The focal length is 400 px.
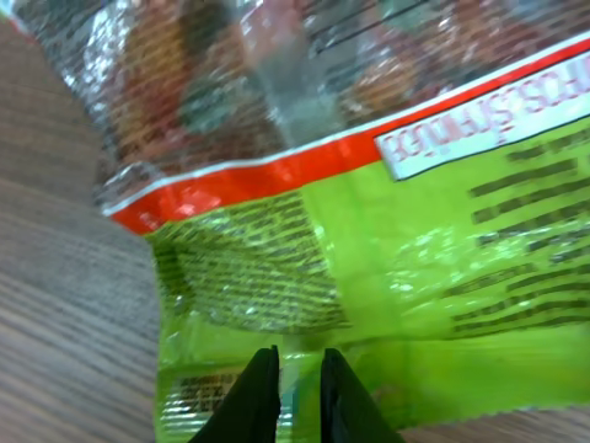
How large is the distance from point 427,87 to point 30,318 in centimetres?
17.0

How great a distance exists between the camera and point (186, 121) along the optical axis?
89 mm

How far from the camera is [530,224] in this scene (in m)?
0.077

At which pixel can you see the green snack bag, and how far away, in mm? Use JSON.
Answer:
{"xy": [402, 222], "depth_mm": 82}

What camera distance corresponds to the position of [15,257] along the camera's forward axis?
157 millimetres

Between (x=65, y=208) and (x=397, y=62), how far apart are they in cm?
12.6

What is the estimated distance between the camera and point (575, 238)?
0.249 ft

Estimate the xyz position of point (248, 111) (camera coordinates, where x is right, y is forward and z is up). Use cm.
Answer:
(-1.0, 8.7, 2.4)

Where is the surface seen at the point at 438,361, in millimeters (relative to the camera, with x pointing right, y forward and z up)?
(32, 89, -31)

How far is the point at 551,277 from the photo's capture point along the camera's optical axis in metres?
0.079

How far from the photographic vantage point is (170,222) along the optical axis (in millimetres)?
91

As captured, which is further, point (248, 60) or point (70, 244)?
point (70, 244)

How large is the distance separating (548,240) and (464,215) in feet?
0.054

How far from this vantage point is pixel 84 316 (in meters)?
0.153

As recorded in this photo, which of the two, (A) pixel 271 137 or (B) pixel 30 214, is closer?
(A) pixel 271 137

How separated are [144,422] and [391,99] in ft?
0.490

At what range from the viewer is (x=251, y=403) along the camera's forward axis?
0.066m
